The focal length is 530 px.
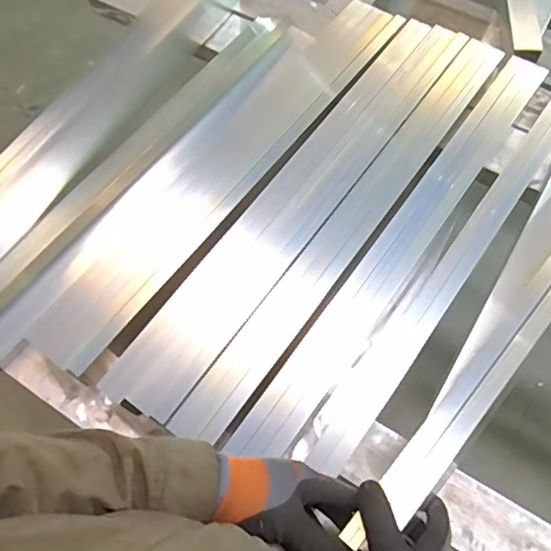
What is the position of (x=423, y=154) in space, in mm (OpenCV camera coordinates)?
(213, -174, 769)

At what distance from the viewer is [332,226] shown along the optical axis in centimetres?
72.7

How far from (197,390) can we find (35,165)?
42.3cm

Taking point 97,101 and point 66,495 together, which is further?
point 97,101

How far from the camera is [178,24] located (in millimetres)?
892

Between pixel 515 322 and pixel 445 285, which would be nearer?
pixel 515 322

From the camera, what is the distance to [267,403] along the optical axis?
0.633 m

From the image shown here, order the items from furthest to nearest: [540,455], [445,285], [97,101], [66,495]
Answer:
1. [540,455]
2. [97,101]
3. [445,285]
4. [66,495]

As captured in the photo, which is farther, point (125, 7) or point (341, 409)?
point (125, 7)

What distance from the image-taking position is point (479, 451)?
1.384 metres

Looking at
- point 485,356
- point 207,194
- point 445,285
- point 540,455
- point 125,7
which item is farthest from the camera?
point 540,455

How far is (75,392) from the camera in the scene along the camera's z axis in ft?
2.382

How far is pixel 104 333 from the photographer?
68.2 cm

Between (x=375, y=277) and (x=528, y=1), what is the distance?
2.267ft

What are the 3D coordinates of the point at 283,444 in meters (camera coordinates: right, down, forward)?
(0.009, 0.195, 0.617)

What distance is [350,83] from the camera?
83.2 cm

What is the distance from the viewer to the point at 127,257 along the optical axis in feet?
2.369

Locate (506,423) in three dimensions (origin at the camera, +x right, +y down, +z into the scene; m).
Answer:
(0.609, 0.389, 1.410)

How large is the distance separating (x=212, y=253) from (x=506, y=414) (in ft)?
3.483

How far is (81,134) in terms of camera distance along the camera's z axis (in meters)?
0.826

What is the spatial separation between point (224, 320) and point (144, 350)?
0.349 feet

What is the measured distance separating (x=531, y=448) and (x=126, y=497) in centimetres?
128.0

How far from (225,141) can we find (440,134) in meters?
0.319
